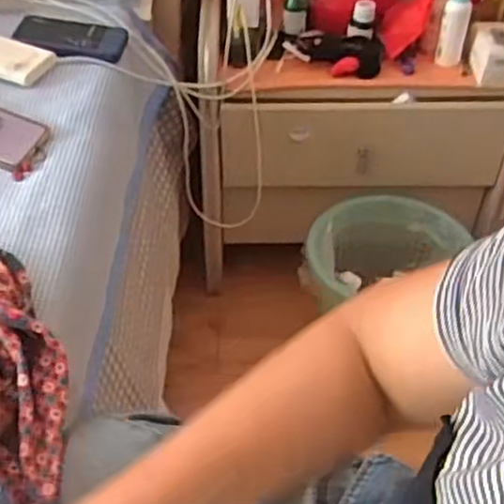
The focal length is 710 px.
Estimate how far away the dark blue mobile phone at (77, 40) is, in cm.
93.9
